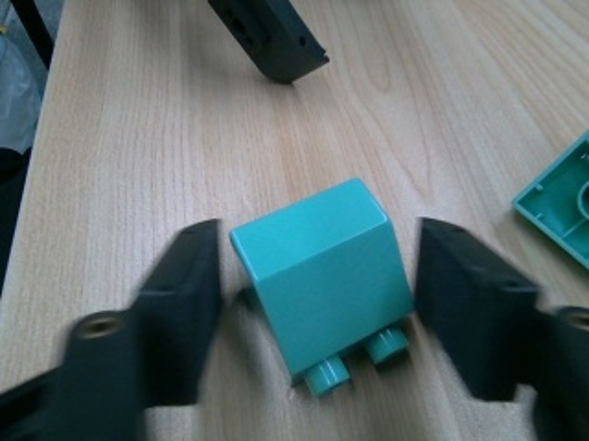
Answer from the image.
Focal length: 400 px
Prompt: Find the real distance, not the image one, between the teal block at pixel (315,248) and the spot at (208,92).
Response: Approx. 9 cm.

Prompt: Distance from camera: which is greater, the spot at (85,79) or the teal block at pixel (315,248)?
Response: The spot at (85,79).

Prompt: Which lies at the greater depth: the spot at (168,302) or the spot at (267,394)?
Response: The spot at (267,394).

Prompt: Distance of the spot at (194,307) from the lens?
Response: Approx. 7 cm.

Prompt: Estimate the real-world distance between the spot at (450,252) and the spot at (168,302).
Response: Approx. 5 cm.

